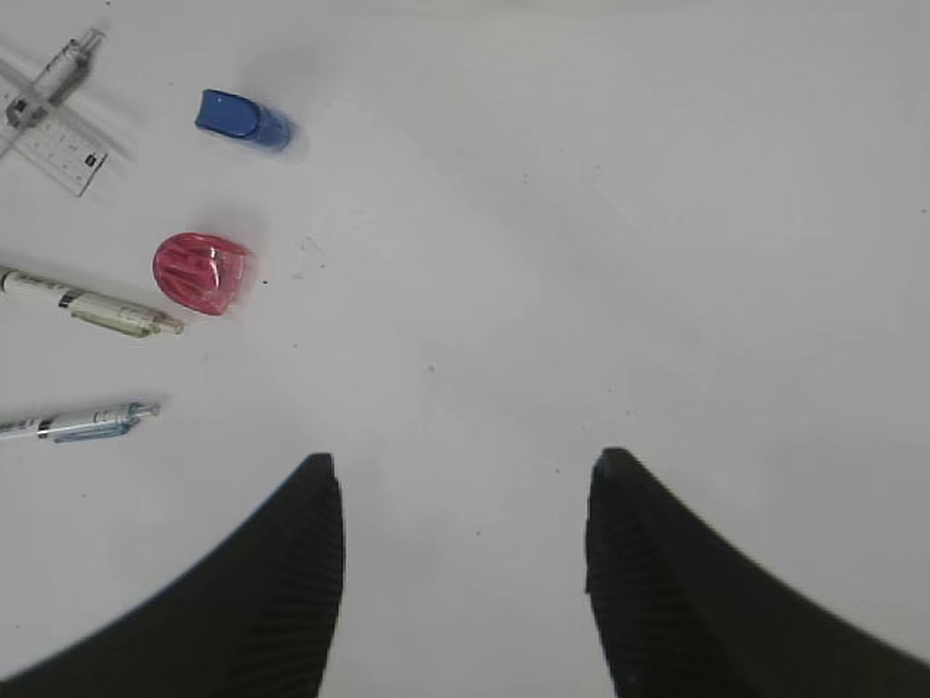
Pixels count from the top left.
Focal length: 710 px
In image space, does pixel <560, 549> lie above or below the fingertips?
below
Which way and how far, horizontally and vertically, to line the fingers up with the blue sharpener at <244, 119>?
9.3 cm to the left and 2.3 cm up
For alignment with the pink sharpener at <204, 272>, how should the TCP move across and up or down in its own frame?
12.2 cm to the left and 5.0 cm down
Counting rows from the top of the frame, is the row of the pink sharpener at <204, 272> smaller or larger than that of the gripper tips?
smaller
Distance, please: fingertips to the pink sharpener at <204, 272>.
about 26.8 cm
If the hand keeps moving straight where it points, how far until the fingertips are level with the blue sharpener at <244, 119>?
about 23.5 cm
